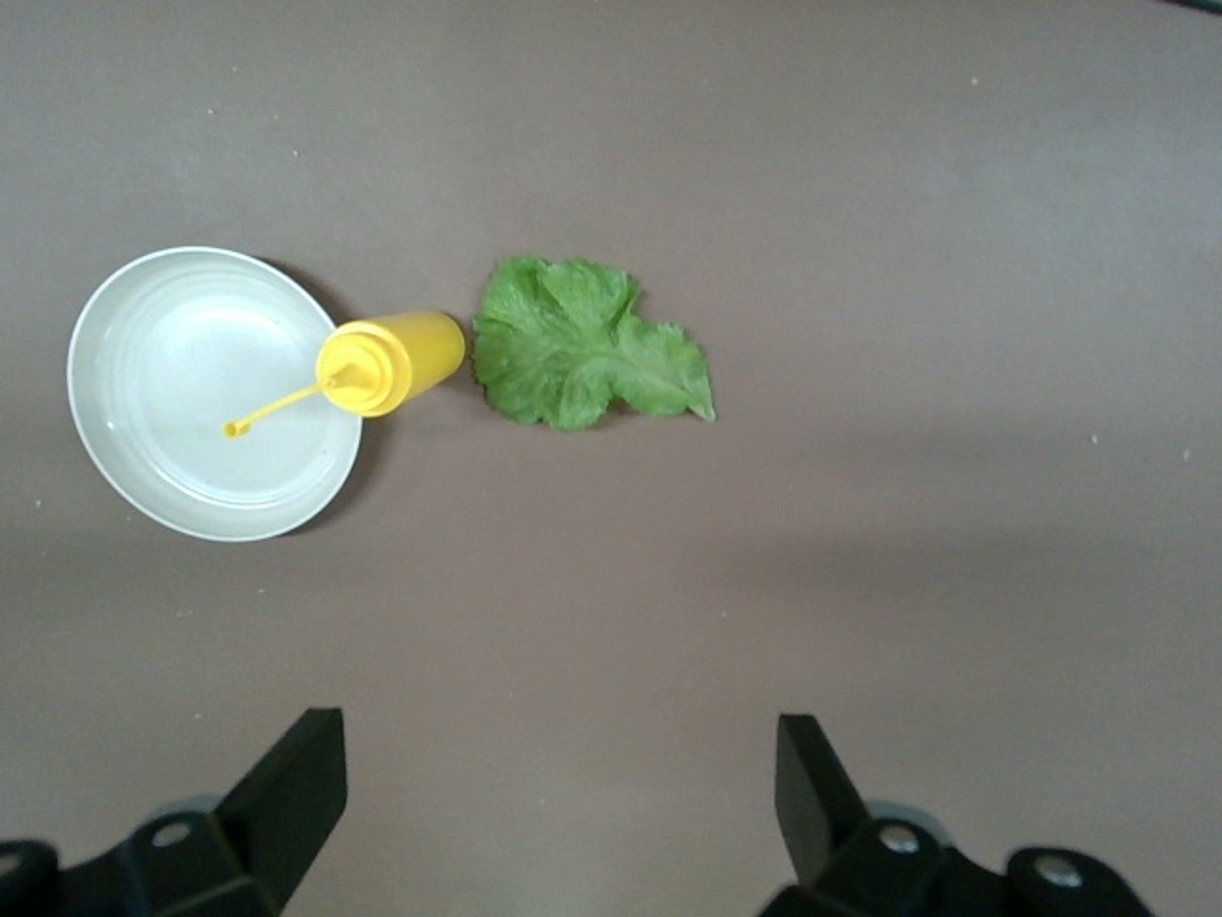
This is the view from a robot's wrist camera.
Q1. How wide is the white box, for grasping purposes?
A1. no white box in view

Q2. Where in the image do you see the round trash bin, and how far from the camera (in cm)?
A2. can't see any round trash bin

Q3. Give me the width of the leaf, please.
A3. 10.3 cm

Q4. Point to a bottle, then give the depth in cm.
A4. (392, 365), 35.9 cm

